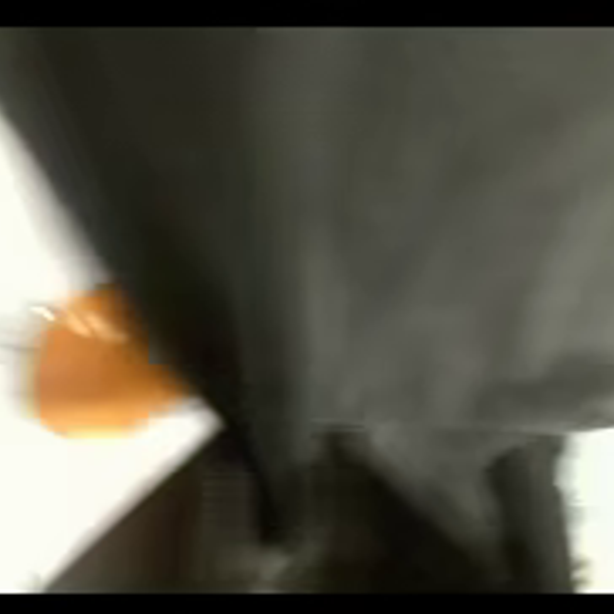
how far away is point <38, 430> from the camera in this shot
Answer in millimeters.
147 mm
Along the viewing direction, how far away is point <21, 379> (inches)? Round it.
5 in
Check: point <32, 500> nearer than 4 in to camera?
no
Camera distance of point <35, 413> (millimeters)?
140 mm
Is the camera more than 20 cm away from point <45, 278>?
no
